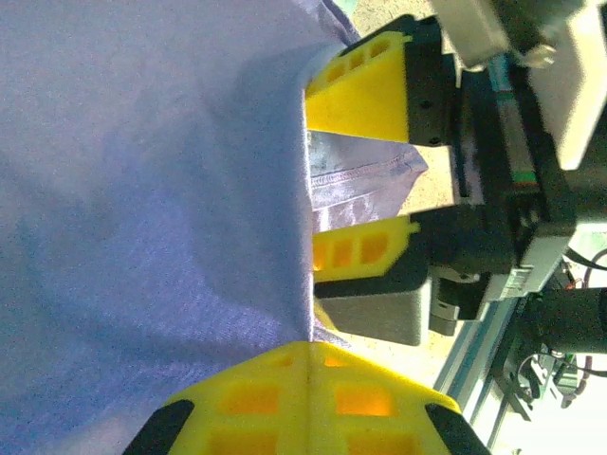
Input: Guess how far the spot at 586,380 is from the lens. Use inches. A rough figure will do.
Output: 16 in
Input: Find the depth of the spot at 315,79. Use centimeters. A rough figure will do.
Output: 19 cm
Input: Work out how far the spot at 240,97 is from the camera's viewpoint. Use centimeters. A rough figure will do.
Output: 21 cm
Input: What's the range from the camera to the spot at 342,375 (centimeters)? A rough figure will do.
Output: 7 cm
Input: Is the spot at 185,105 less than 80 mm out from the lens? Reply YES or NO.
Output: NO
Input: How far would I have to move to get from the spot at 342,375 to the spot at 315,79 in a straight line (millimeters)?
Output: 158 mm
